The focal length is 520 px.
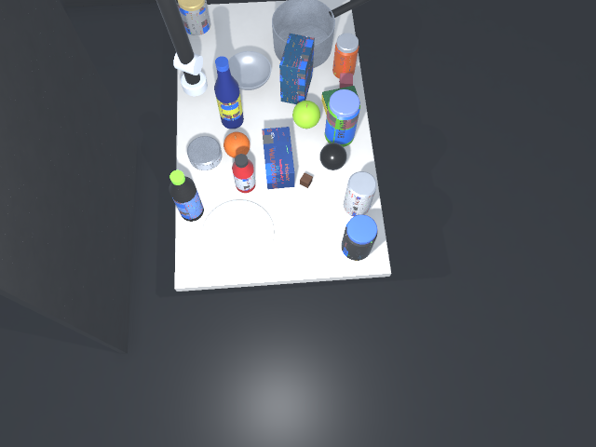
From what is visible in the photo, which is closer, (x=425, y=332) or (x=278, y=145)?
(x=278, y=145)

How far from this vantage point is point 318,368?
1.90 m

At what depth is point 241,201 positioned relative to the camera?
127.5 centimetres

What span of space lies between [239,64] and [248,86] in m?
0.07

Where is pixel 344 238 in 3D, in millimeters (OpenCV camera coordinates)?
(105, 35, 1182)

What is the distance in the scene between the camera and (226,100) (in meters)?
1.25

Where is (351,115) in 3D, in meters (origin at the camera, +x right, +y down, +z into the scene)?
(0.126, -0.254, 1.229)

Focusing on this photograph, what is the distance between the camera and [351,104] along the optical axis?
122.7cm

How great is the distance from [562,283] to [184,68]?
1625 mm

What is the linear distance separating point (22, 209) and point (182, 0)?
2.244ft

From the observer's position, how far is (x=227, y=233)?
1.26 metres

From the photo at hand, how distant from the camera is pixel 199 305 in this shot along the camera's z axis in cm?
198.2

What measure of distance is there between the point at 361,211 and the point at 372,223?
112 mm

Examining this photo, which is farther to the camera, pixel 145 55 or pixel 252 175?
pixel 145 55

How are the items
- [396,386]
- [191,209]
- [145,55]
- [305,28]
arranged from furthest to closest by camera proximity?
[145,55] → [396,386] → [305,28] → [191,209]

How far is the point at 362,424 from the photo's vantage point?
182.9cm

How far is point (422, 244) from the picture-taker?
208.7 cm
